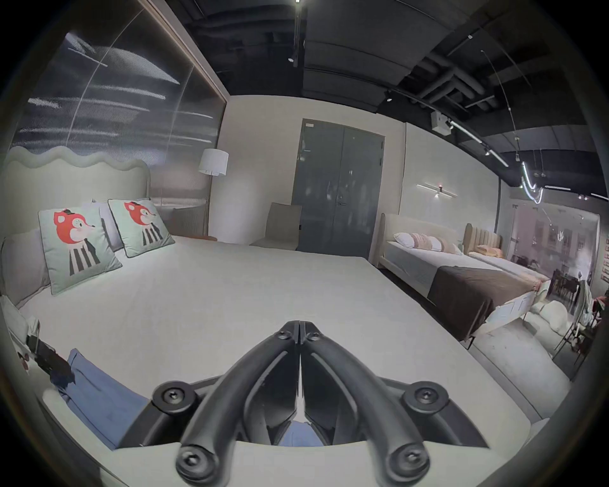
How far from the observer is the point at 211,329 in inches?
15.79

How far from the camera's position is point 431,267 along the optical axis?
1589mm

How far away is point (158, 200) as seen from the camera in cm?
145.0

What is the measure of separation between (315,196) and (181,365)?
275.8 cm

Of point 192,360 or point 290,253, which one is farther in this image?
point 290,253

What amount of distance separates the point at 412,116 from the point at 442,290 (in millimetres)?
3290

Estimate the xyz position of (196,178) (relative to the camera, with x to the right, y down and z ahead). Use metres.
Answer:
(-1.535, -0.936, 2.170)

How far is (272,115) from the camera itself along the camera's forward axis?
96.67 inches

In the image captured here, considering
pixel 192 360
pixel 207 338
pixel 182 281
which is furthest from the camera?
pixel 182 281

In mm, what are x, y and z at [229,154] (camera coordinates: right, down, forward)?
(-1217, -1465, 2530)

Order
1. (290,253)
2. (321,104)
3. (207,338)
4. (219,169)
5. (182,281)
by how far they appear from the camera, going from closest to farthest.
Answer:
(207,338), (182,281), (290,253), (219,169), (321,104)

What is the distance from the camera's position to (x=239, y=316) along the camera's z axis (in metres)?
0.485

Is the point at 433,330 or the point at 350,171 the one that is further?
the point at 350,171

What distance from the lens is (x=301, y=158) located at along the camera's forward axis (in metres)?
2.647

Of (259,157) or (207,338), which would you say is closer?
(207,338)

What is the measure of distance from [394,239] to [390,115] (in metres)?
2.304

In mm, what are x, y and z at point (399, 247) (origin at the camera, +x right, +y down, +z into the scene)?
(1351, 45, 2354)

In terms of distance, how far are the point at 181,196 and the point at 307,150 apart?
6.473 ft

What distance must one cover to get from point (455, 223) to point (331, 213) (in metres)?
2.851

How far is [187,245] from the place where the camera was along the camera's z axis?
1.090 meters

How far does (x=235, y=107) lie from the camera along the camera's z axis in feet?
7.773

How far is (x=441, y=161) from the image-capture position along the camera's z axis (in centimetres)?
272.2

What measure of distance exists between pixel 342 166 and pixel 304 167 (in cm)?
61.0
